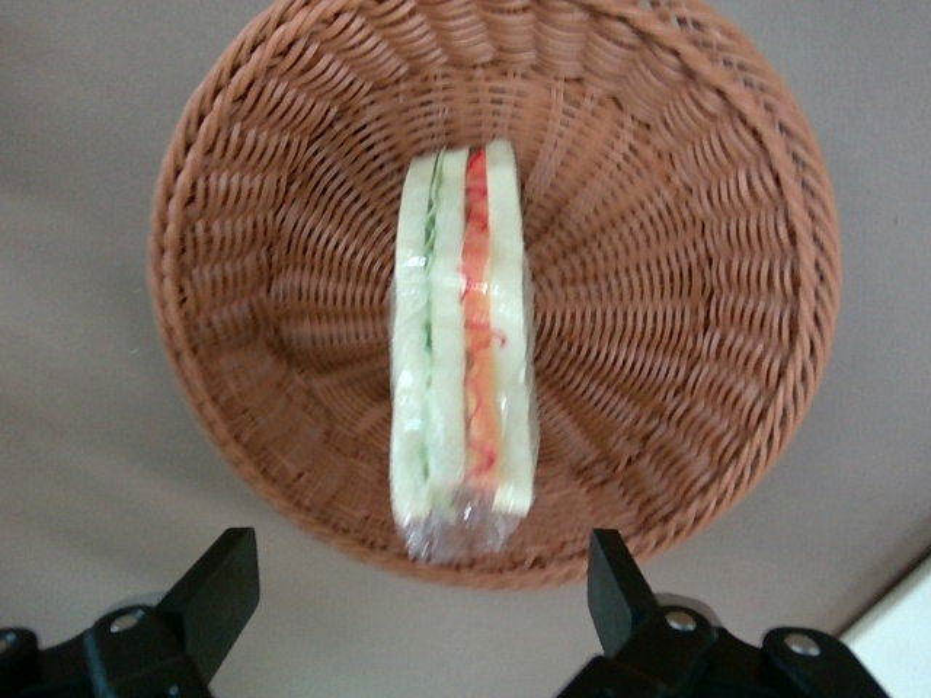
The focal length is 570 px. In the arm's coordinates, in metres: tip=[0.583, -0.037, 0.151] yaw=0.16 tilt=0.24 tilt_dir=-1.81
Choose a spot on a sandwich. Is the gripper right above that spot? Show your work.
Sandwich: at (463, 351)
Spot straight below the gripper: (441, 478)
Gap right in the picture ≈ 0.005 m
Gap up in the picture ≈ 0.036 m
Picture right, in the arm's axes = (cos(yaw), sin(yaw)) = (cos(0.16), sin(0.16)) = (0.987, 0.159)
Picture up, in the arm's axes = (-sin(yaw), cos(yaw)) = (-0.159, 0.987)
Move = gap right × picture right + gap up × picture up = 0.005 × (0.987, 0.159) + 0.036 × (-0.159, 0.987) = (-0.001, 0.036) m
New position = tip + move = (0.583, -0.037) + (-0.001, 0.036) = (0.582, -0.001) m
Length of the move = √((-0.001)² + 0.036²) = 0.036 m
Lined up (within 0.02 m)? 0.036 ≥ 0.02, so no
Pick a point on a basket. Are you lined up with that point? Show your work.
Basket: at (700, 290)
Spot straight below the gripper: (441, 478)
Gap right in the picture ≈ 0.112 m
Gap up in the picture ≈ 0.036 m
Picture right, in the arm's axes = (cos(yaw), sin(yaw)) = (cos(0.16), sin(0.16)) = (0.987, 0.159)
Picture up, in the arm's axes = (-sin(yaw), cos(yaw)) = (-0.159, 0.987)
Move = gap right × picture right + gap up × picture up = 0.112 × (0.987, 0.159) + 0.036 × (-0.159, 0.987) = (0.105, 0.053) m
New position = tip + move = (0.583, -0.037) + (0.105, 0.053) = (0.688, 0.016) m
Length of the move = √(0.105² + 0.053²) = 0.118 m
Lined up (within 0.02 m)? 0.118 ≥ 0.02, so no
